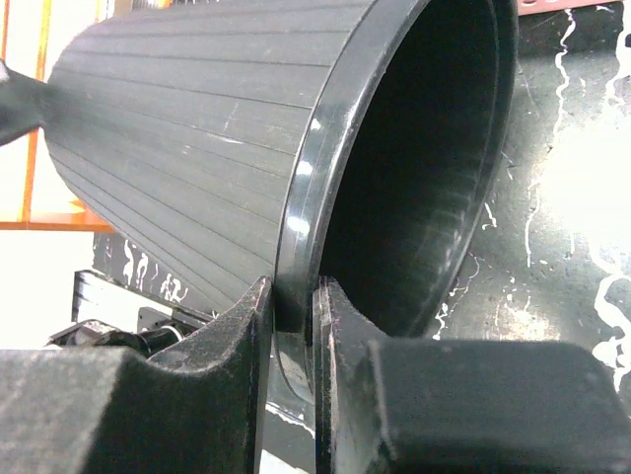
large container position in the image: column 197, row 118
